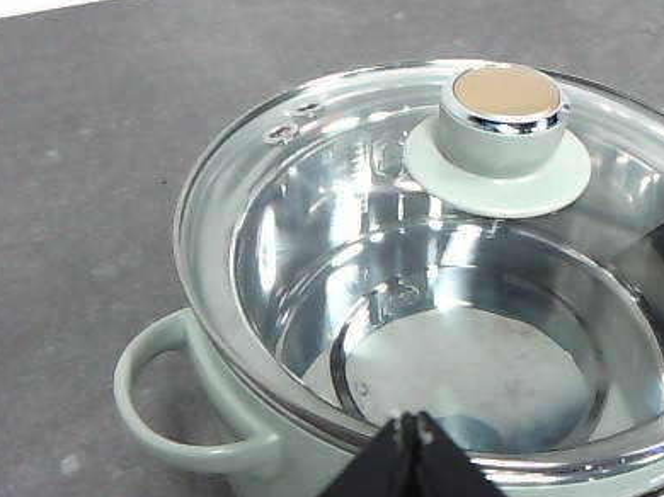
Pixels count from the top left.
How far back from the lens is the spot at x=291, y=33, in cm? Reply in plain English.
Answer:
Looking through the camera, the spot at x=291, y=33 is about 71.2 centimetres away.
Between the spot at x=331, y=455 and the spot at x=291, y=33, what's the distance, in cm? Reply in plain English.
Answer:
The distance separating the spot at x=331, y=455 and the spot at x=291, y=33 is roughly 53.2 centimetres.
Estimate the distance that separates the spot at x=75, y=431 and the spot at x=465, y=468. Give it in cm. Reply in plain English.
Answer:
A string stretched from the spot at x=75, y=431 to the spot at x=465, y=468 would measure 34.9 centimetres.
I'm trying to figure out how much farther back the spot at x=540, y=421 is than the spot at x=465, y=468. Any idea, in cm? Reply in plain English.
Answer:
The front-to-back separation from the spot at x=465, y=468 back to the spot at x=540, y=421 is 26.5 centimetres.
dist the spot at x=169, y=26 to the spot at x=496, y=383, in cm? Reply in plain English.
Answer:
A straight line from the spot at x=169, y=26 to the spot at x=496, y=383 would be 48.9 centimetres long.
